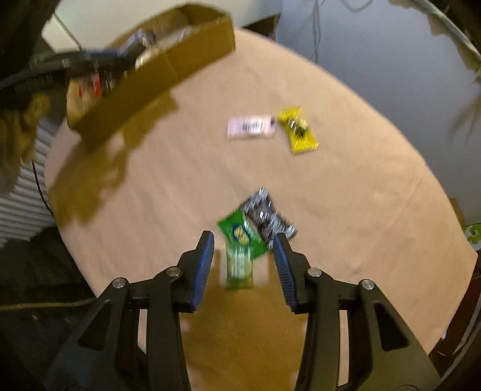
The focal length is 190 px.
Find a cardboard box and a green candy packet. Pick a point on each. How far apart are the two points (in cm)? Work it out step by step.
Cardboard box: pixel (212, 40), depth ~ 19.2 cm
Green candy packet: pixel (236, 227), depth ~ 17.2 cm
Gap in the image plane ~ 24.6 cm
Depth gap = 19.2 - 17.2 = 2.0 cm
Distance = sqrt(gap in the image plane**2 + depth gap**2) = sqrt(24.6**2 + 2.0**2) = 24.7 cm
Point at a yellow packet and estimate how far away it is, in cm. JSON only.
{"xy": [298, 129], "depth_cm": 19.1}
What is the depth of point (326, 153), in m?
0.18
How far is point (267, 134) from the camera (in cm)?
19.3
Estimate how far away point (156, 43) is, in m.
0.26
